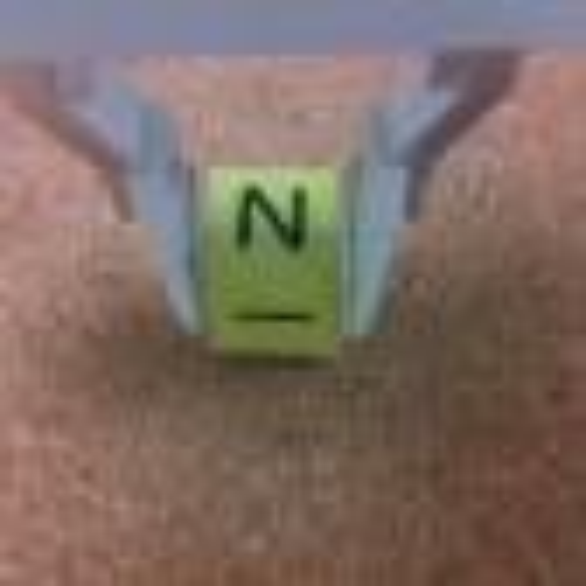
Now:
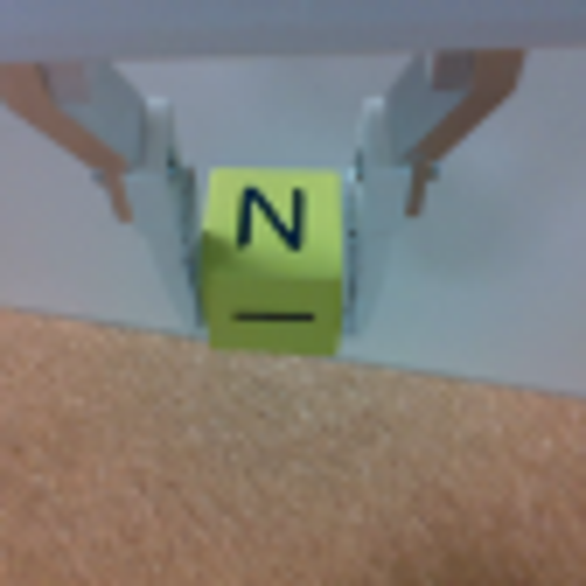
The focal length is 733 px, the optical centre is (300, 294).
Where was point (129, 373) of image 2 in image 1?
out of view
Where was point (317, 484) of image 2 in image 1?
out of view
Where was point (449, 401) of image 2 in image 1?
out of view
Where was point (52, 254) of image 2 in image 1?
out of view
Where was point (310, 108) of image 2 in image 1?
out of view
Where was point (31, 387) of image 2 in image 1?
out of view
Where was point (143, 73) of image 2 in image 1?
out of view
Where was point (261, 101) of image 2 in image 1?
out of view
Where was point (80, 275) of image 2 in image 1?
out of view
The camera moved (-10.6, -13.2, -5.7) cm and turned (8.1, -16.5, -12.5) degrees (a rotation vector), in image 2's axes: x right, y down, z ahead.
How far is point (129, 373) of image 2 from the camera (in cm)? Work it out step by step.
Same point in image 1: out of view, so can't triangulate
Depth ≈ 39.6 cm
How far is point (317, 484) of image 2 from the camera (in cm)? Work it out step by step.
Same point in image 1: out of view, so can't triangulate
Depth ≈ 35.0 cm
